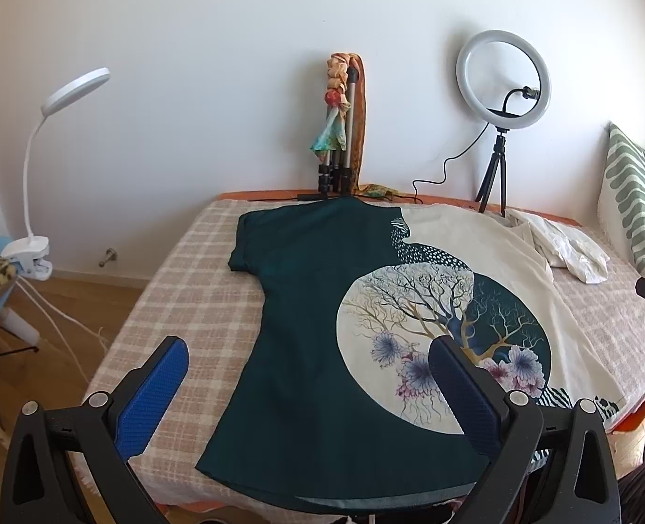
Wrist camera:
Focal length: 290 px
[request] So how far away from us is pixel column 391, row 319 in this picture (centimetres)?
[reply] The estimated depth of pixel column 391, row 319 from the camera is 32.3 centimetres.
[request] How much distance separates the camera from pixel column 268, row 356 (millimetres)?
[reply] The camera sees pixel column 268, row 356 at a depth of 273 millimetres.
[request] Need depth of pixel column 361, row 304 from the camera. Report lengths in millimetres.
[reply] The distance from the camera to pixel column 361, row 304 is 342 millimetres.
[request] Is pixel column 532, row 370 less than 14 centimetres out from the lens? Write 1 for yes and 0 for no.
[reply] 0
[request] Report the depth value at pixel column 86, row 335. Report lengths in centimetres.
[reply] The depth of pixel column 86, row 335 is 66.4 centimetres.
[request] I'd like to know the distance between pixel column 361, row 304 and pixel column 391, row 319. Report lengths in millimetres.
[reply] The direct distance between pixel column 361, row 304 and pixel column 391, row 319 works out to 41 millimetres.
